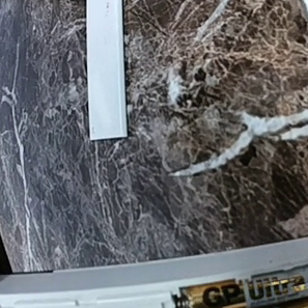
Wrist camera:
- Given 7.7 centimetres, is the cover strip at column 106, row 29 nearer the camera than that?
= nope
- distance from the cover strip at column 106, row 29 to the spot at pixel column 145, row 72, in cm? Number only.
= 3.6
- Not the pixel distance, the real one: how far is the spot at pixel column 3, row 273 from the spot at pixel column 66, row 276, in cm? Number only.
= 3.1
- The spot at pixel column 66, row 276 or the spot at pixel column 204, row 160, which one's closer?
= spot at pixel column 66, row 276
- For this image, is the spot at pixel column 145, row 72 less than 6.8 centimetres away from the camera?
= nope
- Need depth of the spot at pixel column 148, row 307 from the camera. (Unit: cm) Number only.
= 9.2
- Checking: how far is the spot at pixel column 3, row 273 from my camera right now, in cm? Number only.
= 11.7
